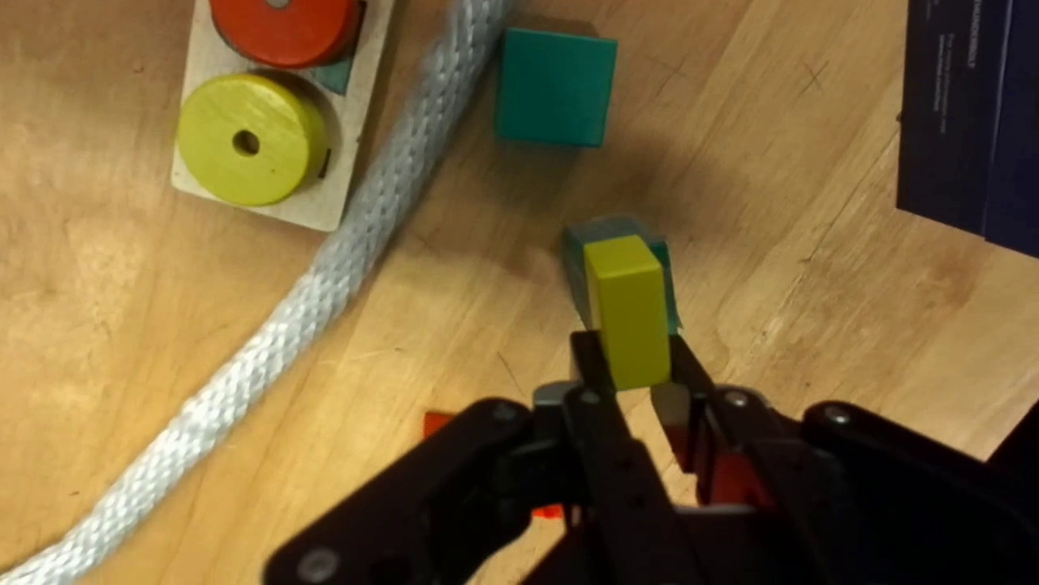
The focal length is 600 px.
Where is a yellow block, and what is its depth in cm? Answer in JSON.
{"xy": [622, 265], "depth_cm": 15.0}
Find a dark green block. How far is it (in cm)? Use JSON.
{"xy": [557, 66], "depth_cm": 17.8}
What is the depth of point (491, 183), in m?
0.213
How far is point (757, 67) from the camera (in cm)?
20.8
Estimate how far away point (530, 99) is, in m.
0.181
